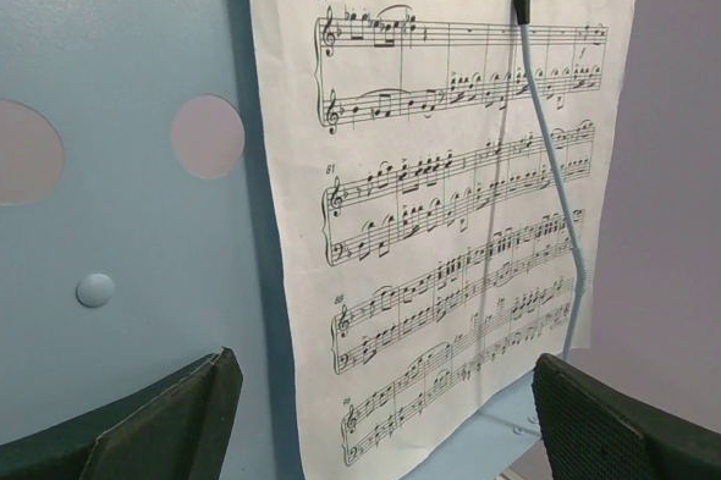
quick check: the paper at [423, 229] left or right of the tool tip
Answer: right
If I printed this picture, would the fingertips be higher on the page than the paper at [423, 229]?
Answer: no
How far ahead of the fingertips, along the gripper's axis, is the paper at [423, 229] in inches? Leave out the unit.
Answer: 2.5
